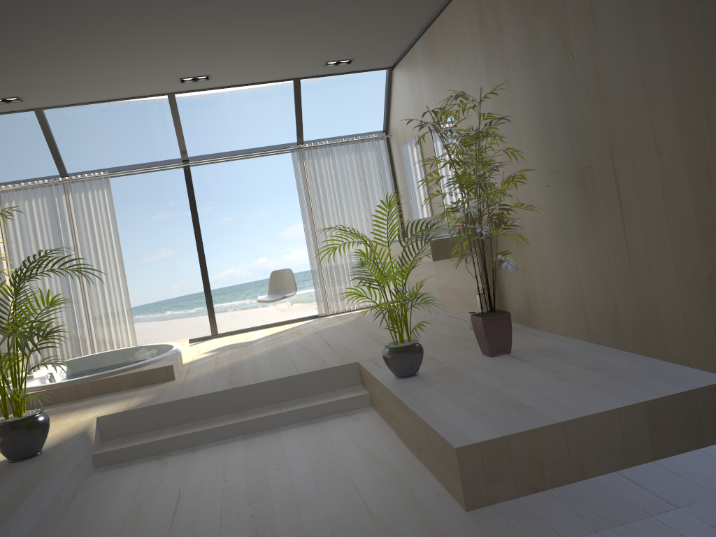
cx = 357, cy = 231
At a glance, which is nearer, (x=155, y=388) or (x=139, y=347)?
(x=155, y=388)

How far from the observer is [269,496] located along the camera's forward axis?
9.95 ft

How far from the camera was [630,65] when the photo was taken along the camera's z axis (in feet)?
10.3

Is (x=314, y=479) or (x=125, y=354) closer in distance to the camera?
(x=314, y=479)

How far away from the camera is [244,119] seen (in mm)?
17584

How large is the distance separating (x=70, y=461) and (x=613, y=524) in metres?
2.85

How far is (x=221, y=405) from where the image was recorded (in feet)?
14.3

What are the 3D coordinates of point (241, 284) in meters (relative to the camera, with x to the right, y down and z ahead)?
(-3.28, 1.49, 17.43)

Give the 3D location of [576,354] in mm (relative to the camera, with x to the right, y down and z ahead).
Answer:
(1302, 736, 3688)

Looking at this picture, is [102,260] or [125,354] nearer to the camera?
[125,354]

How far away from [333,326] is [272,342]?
2.30ft

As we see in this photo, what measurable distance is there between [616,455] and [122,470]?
285 cm

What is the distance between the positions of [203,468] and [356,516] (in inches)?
51.3

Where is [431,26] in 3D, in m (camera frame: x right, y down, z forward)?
(0.68, -1.89, 5.72)

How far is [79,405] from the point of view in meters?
4.68

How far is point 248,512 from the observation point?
2879 millimetres

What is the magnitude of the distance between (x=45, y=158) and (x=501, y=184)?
48.5ft

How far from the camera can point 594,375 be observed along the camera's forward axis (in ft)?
10.5

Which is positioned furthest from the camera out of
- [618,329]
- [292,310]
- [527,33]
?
[292,310]

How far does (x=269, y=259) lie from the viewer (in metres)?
17.6

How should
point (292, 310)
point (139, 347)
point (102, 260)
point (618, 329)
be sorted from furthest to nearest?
point (292, 310)
point (102, 260)
point (139, 347)
point (618, 329)

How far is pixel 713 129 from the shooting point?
2.68 meters

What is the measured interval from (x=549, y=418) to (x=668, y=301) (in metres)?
1.00
